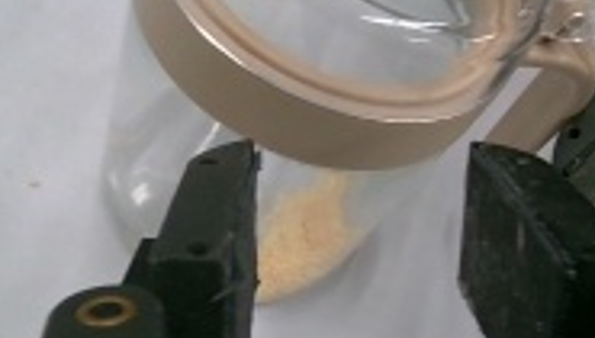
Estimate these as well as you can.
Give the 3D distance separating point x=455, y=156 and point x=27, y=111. 5.6 inches.
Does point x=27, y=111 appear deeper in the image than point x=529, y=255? Yes.
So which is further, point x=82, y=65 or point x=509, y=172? Point x=82, y=65.
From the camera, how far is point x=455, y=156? 9.7 inches.
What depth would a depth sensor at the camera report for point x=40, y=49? 8.4 inches.
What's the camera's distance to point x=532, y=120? 7.0 inches.
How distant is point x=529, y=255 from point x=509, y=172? 0.6 inches.
